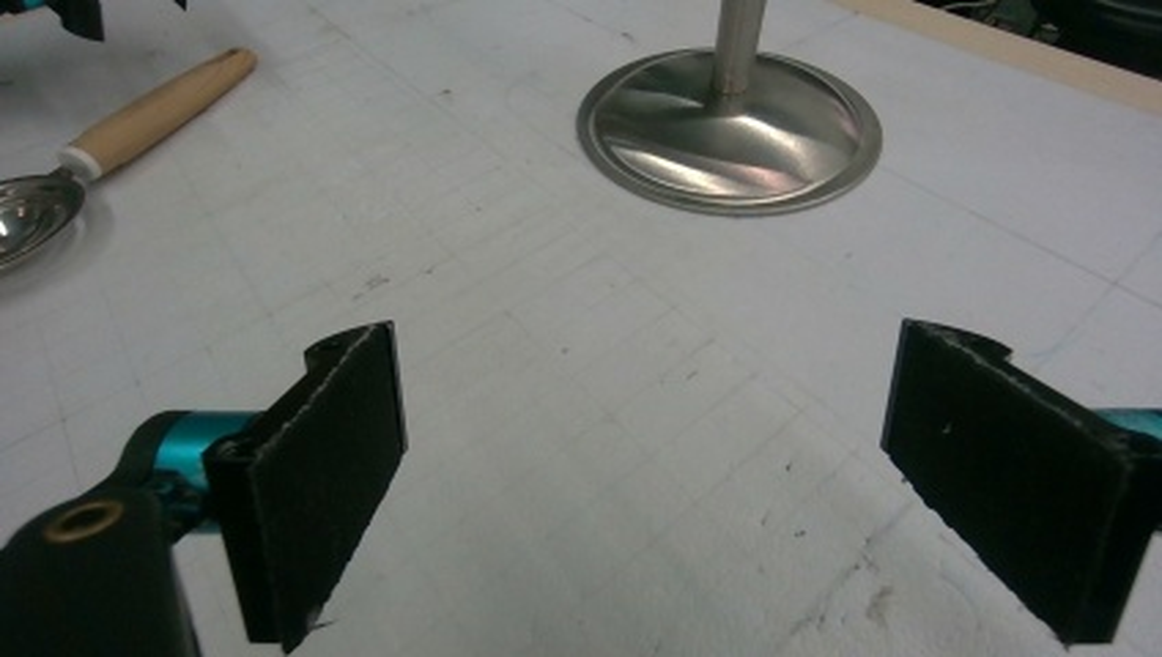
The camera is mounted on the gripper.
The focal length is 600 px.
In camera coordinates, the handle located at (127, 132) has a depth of 29.0 centimeters.
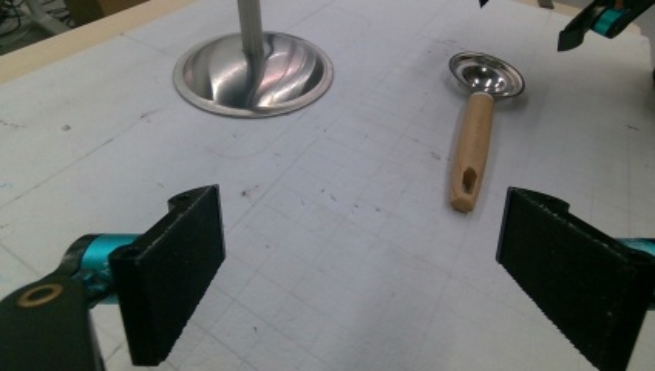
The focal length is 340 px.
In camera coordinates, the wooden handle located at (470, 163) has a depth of 23.7 centimeters.
